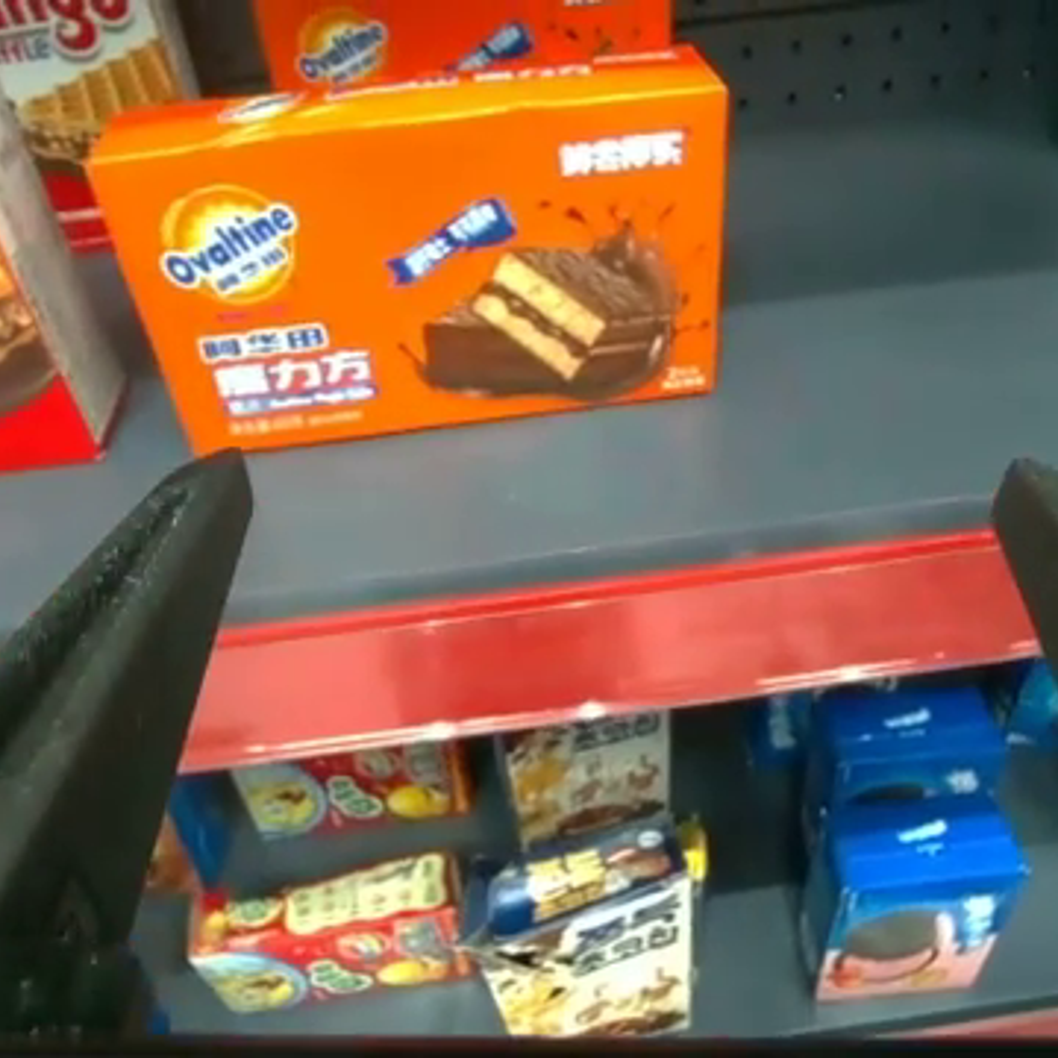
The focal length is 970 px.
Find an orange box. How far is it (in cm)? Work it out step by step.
Position in the image: (418, 251)
Edges: (129, 288), (722, 220)
Apparent span = √((722 − 129)² + (288 − 220)²) = 597 px
Real span ≈ 17.1 cm
Depth = focal length × real span / apparent span = 970 × 17.1 / 597 = 27.8 cm
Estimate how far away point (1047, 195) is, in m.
0.42
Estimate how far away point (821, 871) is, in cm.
53.3
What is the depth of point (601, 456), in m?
0.30
